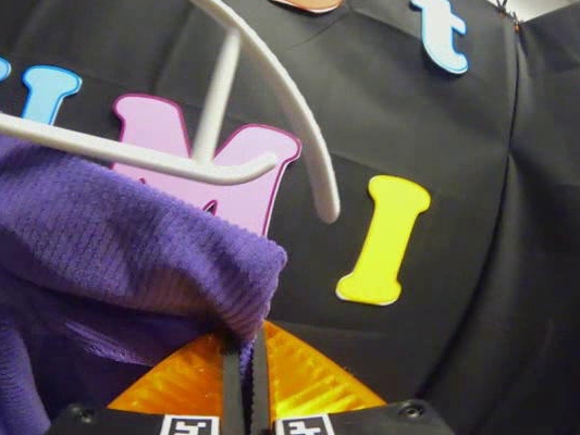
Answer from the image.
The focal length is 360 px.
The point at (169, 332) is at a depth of 133 millimetres.
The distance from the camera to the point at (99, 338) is 124 millimetres.
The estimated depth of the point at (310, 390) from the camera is 93 millimetres.
